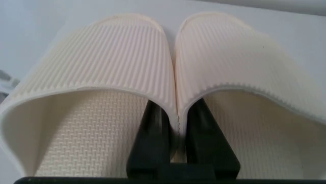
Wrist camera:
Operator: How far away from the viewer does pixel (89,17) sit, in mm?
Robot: Close to 234 millimeters.
